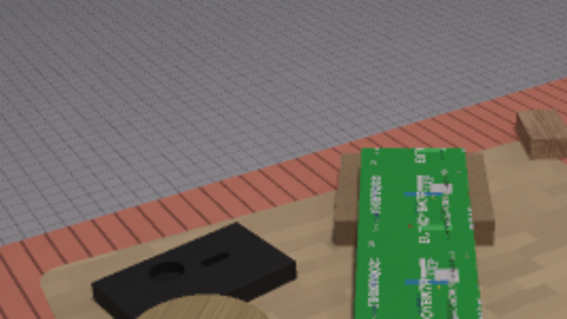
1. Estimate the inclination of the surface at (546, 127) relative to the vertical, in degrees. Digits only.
89
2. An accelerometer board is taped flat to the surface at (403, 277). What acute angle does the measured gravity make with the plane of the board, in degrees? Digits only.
82
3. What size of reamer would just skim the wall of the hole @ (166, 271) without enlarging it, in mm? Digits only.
23
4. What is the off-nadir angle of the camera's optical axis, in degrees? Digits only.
63
